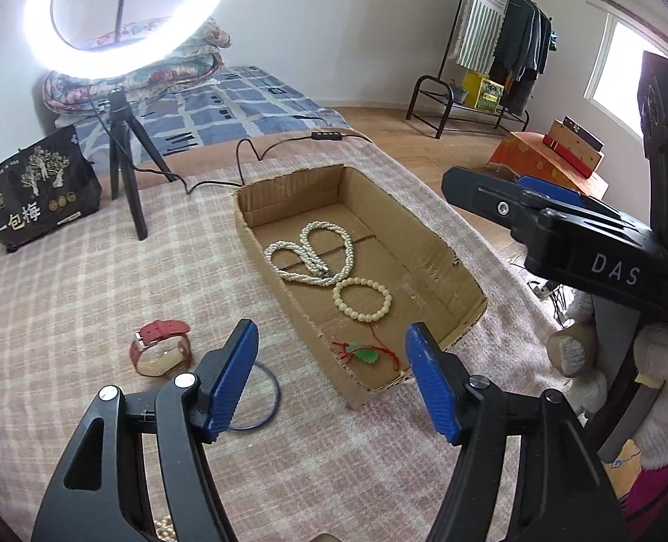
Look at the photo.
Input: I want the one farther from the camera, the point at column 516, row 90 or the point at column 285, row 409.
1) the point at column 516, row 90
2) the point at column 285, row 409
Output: 1) the point at column 516, row 90
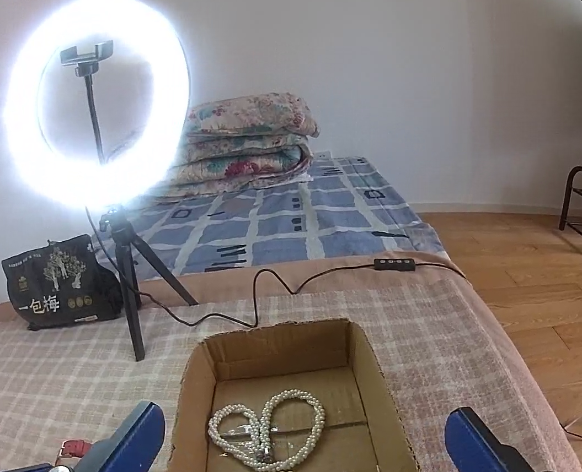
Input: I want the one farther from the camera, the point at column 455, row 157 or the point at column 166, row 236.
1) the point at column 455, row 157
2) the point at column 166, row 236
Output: 1) the point at column 455, row 157
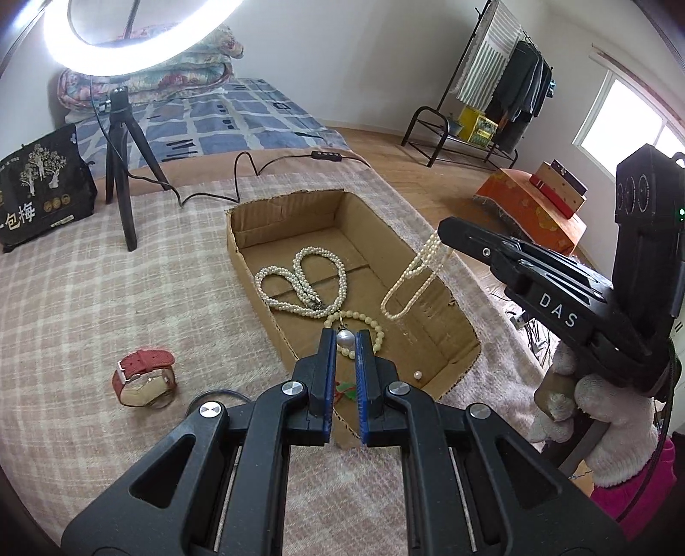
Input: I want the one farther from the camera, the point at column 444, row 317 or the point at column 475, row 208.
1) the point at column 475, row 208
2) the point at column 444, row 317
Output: 1) the point at column 475, row 208
